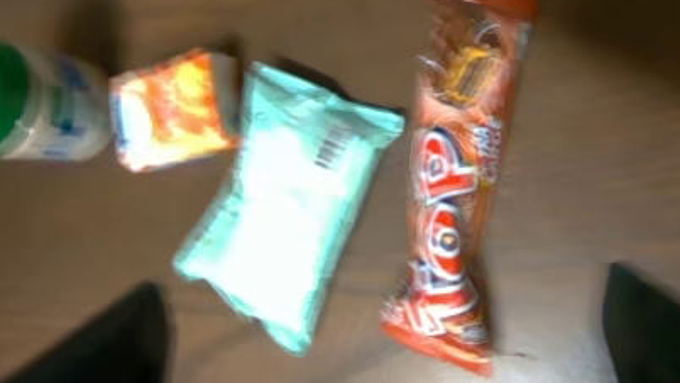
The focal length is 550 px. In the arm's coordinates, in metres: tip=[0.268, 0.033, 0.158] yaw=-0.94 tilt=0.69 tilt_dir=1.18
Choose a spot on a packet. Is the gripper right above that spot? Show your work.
Packet: pixel (264, 244)
Going straight down, the gripper lands at: (524, 246)
Error right in the picture ≈ -0.119 m
Error up in the picture ≈ -0.001 m
Picture right, in the arm's axes = (cos(yaw), sin(yaw)) = (cos(-0.94), sin(-0.94)) = (0.590, -0.808)
Picture up, in the arm's axes = (-sin(yaw), cos(yaw)) = (0.808, 0.590)
Move = error right * picture right + error up * picture up = -0.119 * (0.590, -0.808) + (-0.001) * (0.808, 0.590) = (-0.071, 0.096) m
Target = tip + move = (0.268, 0.033) + (-0.071, 0.096) = (0.197, 0.129) m
Distance to move = sqrt((-0.071)^2 + 0.096^2) = 0.119 m
Lined up (within 0.02 m)? 0.119 >= 0.02, so no
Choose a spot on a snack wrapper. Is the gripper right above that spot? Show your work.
Snack wrapper: pixel (486, 16)
Going straight down, the gripper lands at: (524, 246)
Error right in the picture ≈ -0.011 m
Error up in the picture ≈ 0.105 m
Picture right, in the arm's axes = (cos(yaw), sin(yaw)) = (cos(-0.94), sin(-0.94)) = (0.590, -0.808)
Picture up, in the arm's axes = (-sin(yaw), cos(yaw)) = (0.808, 0.590)
Move = error right * picture right + error up * picture up = -0.011 * (0.590, -0.808) + 0.105 * (0.808, 0.590) = (0.078, 0.071) m
Target = tip + move = (0.268, 0.033) + (0.078, 0.071) = (0.346, 0.104) m
Distance to move = sqrt(0.078^2 + 0.071^2) = 0.105 m
Lined up (within 0.02 m)? 0.105 >= 0.02, so no
